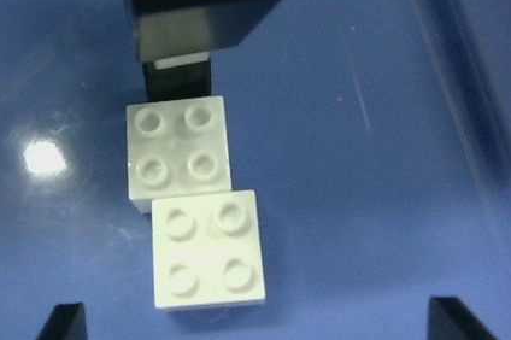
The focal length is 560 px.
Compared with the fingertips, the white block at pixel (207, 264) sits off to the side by 13 millimetres left.
